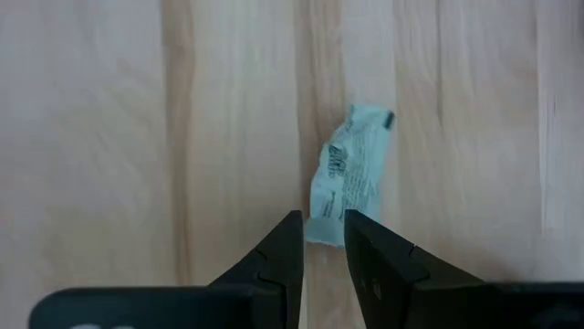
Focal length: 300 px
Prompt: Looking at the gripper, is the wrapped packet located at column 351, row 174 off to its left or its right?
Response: Right

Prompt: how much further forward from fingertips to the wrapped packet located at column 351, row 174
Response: 1.0cm

